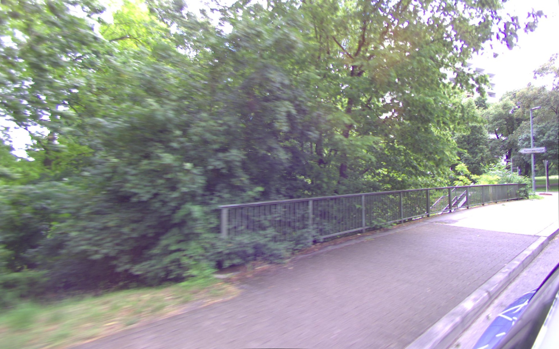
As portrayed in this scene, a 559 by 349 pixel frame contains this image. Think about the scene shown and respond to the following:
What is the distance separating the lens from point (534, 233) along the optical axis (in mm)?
6830

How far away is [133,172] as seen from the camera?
4.55 metres

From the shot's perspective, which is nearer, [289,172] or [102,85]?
[102,85]

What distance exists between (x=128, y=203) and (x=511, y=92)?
5833 centimetres

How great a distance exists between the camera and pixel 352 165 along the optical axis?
9.71 metres

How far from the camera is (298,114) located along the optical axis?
17.9 ft

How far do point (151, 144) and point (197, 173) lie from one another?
1018 mm

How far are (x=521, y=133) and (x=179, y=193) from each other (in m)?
49.8

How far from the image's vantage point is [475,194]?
42.7ft

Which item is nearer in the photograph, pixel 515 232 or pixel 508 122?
pixel 515 232

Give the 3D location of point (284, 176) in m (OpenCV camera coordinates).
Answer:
(0.21, 0.12, 6.88)

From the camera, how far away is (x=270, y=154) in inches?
218

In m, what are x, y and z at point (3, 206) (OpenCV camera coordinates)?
(-5.35, 0.68, 5.68)

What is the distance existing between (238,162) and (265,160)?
515 millimetres

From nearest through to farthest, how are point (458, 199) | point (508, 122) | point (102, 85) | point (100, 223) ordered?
point (102, 85)
point (100, 223)
point (458, 199)
point (508, 122)

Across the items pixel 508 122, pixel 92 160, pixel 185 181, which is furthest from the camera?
pixel 508 122

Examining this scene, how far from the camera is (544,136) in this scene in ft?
112

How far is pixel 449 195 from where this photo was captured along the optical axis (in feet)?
36.4

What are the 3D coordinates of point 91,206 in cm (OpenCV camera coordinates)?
(-339, 63, 532)

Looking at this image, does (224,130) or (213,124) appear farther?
(213,124)

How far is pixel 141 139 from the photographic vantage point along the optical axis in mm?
5331

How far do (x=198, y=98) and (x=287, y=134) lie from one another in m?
1.80

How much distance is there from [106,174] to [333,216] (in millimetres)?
5217
